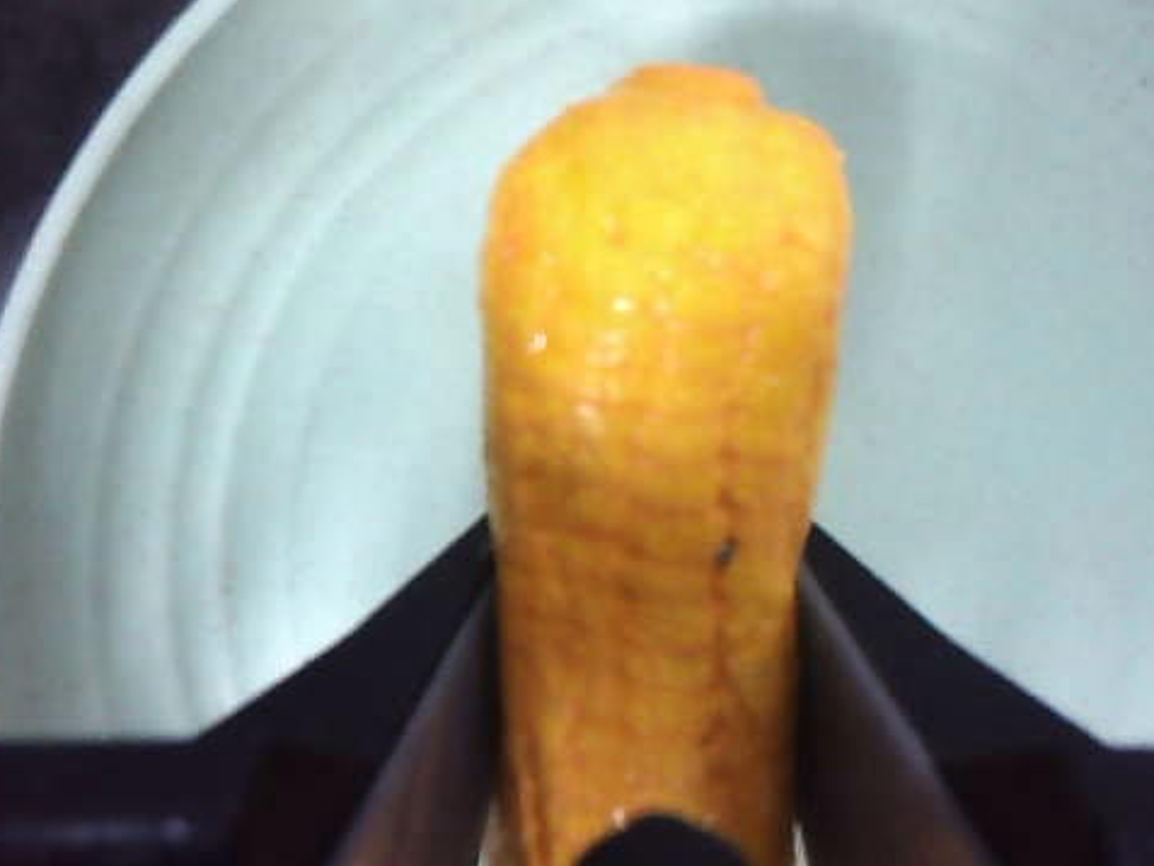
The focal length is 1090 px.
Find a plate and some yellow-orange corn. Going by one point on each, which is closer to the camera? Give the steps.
Plate: at (1099, 76), depth ≈ 15.2 cm
Yellow-orange corn: at (668, 226), depth ≈ 9.4 cm
Compare the depths: 9.4 < 15.2
Answer: yellow-orange corn
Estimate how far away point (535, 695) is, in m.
0.100
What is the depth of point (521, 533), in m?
0.099
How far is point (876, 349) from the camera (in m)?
0.155
